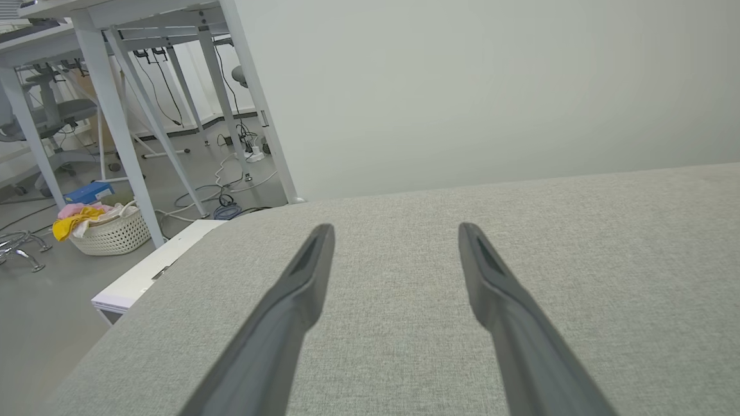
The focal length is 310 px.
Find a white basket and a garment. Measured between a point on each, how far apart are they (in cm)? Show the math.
White basket: pixel (116, 237), depth ≈ 112.6 cm
Garment: pixel (62, 227), depth ≈ 106.8 cm
Difference in the image plane ≈ 16.4 cm
Depth difference = 112.6 − 106.8 = 5.8 cm
Straight-line distance = √(difference in the image plane² + depth difference²) = √(16.4² + 5.8²) = 17.4 cm
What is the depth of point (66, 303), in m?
1.006
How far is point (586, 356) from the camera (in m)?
0.203
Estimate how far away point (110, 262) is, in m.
1.175
